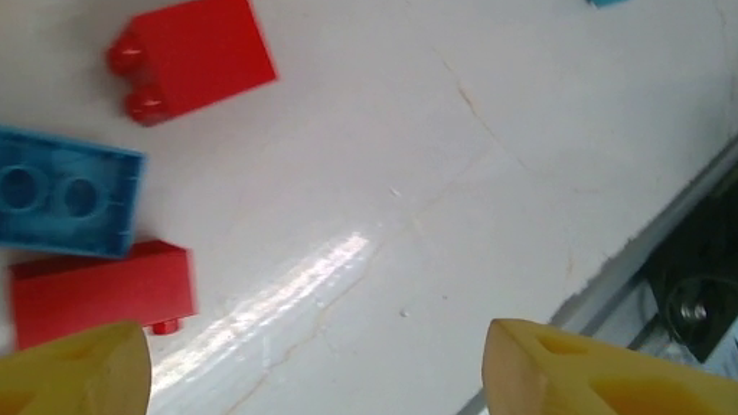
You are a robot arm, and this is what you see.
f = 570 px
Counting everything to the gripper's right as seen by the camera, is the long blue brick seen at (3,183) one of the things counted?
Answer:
no
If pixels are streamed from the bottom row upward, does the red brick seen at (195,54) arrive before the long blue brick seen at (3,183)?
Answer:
no
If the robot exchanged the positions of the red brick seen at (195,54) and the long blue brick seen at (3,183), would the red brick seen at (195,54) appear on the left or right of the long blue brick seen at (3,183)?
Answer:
left
